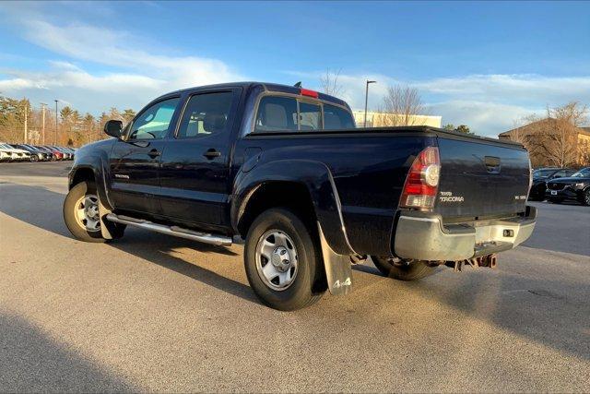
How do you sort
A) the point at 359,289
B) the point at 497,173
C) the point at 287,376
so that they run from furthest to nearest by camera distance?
1. the point at 359,289
2. the point at 497,173
3. the point at 287,376

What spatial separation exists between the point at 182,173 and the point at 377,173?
2499 mm

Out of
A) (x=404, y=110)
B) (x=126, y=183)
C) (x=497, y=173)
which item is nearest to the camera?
(x=497, y=173)

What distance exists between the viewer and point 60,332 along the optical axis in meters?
3.67

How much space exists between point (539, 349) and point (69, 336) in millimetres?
3485

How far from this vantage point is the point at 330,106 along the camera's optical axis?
5.87 meters

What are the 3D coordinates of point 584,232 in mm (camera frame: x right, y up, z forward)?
(5981, -742, 10016)

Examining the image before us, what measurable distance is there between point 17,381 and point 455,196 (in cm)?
320

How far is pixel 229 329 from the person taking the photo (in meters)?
3.83

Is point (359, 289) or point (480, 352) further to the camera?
point (359, 289)

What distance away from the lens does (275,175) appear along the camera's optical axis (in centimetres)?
415

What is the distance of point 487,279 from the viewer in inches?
225

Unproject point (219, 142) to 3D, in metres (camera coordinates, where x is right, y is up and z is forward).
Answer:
(-0.75, 0.54, 4.86)

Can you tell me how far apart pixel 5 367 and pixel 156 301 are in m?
1.49

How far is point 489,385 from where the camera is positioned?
3002mm

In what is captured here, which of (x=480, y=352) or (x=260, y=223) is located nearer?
(x=480, y=352)

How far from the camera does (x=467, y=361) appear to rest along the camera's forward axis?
11.0 ft

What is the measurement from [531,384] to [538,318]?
142cm

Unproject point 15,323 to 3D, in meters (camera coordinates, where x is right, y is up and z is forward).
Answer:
(-2.21, -1.00, 3.83)

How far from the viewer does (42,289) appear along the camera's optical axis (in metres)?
4.74

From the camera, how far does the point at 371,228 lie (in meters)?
3.61

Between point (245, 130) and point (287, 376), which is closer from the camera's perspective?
point (287, 376)

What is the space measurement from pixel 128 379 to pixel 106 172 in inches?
159
